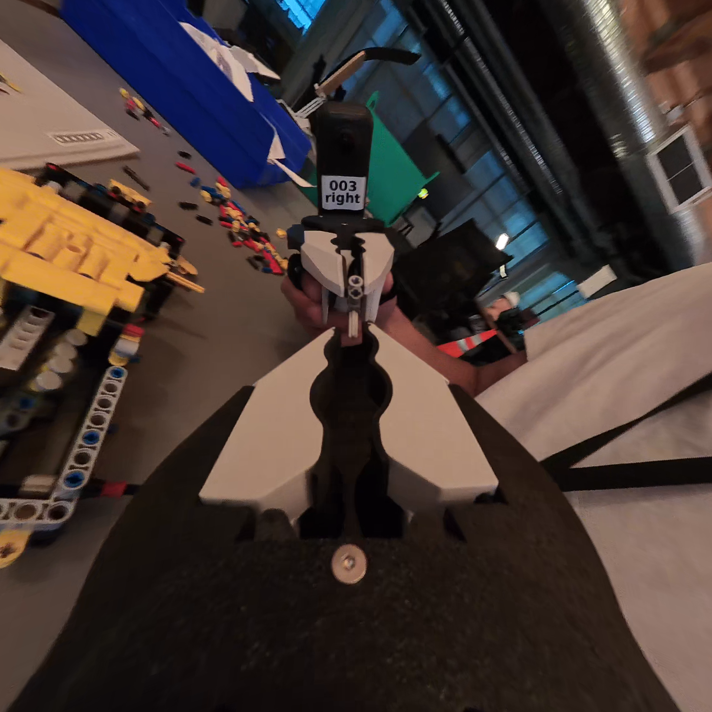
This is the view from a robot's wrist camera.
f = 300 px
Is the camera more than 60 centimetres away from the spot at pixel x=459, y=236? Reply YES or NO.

YES

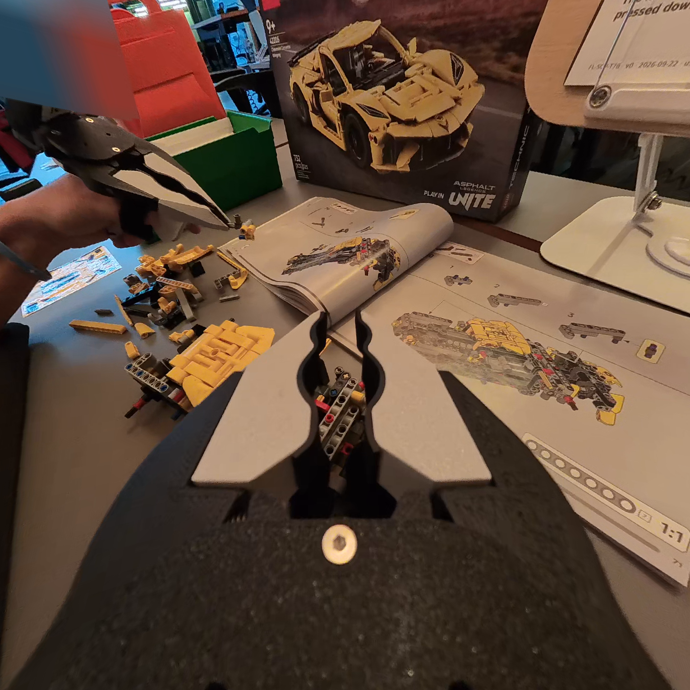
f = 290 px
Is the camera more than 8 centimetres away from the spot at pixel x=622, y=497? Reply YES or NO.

YES

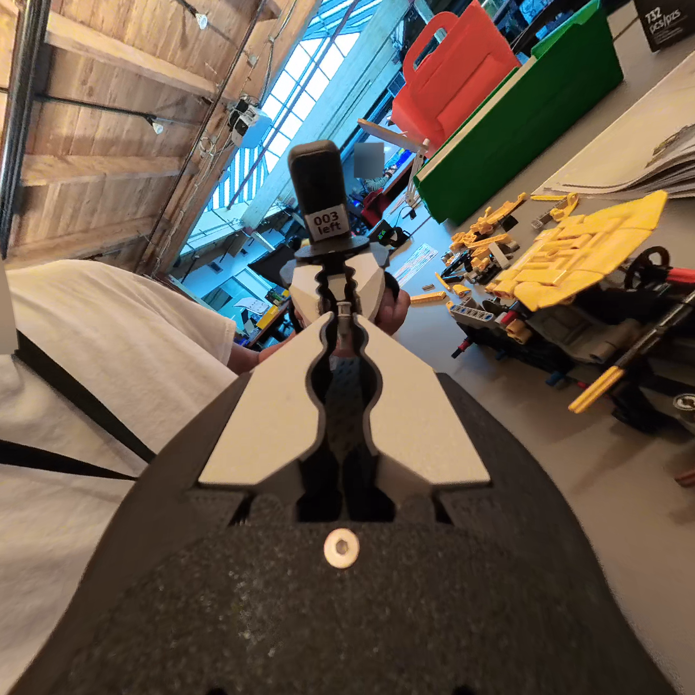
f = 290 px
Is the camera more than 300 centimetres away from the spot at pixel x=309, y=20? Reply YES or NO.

YES

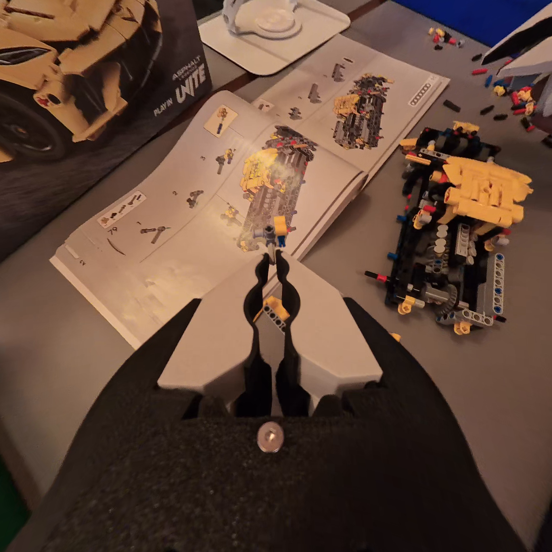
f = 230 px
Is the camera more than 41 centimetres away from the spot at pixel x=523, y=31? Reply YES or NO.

NO

